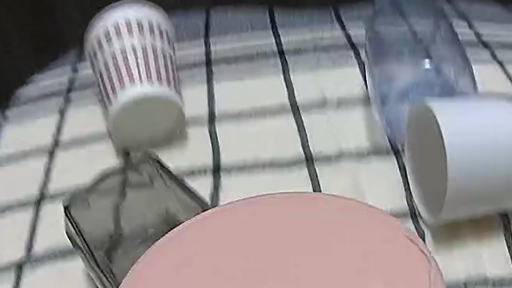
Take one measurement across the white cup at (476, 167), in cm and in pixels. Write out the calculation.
Physical span ≈ 6.4 cm
Edges: (468, 97), (482, 215)
Span in the image = √((482 - 468)² + (215 - 97)²) = 119 px
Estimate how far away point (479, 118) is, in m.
0.239
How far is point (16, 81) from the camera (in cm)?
89.8
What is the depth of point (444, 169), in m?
0.236
